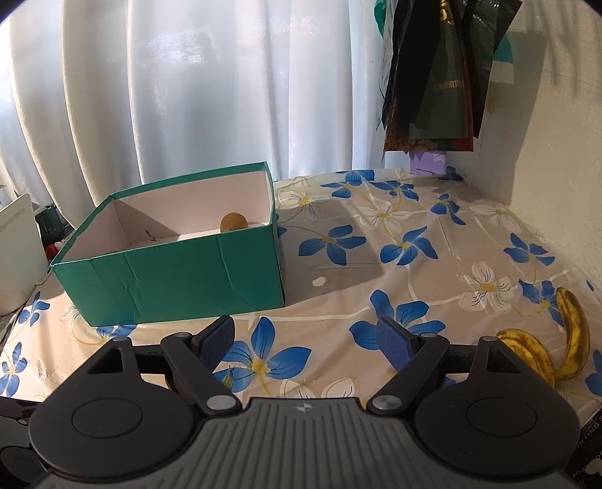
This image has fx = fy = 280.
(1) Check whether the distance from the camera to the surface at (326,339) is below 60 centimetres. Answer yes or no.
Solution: Yes
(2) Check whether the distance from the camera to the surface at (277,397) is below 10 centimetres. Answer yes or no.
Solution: No
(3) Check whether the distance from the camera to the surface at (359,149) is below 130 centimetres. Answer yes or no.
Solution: Yes
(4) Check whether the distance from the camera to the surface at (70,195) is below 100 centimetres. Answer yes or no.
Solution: Yes
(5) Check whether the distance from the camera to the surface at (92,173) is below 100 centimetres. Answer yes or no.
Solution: Yes
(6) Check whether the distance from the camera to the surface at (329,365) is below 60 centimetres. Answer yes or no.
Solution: Yes
